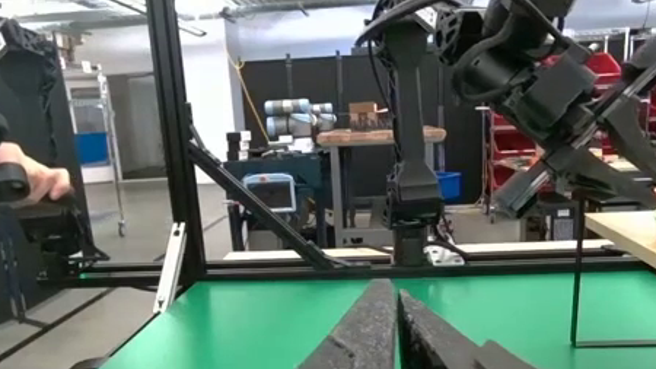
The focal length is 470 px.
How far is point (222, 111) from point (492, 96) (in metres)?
4.80

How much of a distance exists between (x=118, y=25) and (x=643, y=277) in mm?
5310

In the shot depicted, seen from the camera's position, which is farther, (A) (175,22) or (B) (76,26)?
(B) (76,26)

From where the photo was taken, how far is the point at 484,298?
61.3 centimetres

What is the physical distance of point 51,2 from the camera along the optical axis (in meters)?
4.81

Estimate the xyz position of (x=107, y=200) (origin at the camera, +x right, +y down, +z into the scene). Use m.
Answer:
(-2.213, 0.167, 4.780)

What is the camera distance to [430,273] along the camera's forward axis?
714 mm

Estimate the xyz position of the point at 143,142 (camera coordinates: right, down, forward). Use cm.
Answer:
(-196.8, -44.5, 513.0)

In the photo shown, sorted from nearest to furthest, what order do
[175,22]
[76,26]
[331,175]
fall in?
[175,22], [331,175], [76,26]

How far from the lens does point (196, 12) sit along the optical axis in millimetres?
4853

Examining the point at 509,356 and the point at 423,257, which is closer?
the point at 509,356

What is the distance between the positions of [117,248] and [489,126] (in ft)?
10.62

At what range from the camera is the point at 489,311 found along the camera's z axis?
0.58 metres

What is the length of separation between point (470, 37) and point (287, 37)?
15.831ft

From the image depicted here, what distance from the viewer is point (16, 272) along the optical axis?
281.2 centimetres

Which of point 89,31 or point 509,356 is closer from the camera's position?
point 509,356

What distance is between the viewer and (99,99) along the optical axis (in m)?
4.47

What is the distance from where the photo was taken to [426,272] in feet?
2.34

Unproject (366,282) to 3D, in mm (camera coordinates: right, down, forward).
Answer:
(59, 148, 706)

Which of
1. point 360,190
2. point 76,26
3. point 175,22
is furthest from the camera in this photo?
point 76,26

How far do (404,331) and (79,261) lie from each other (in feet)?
2.78

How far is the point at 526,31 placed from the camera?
1.301ft

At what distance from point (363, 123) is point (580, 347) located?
8.980ft
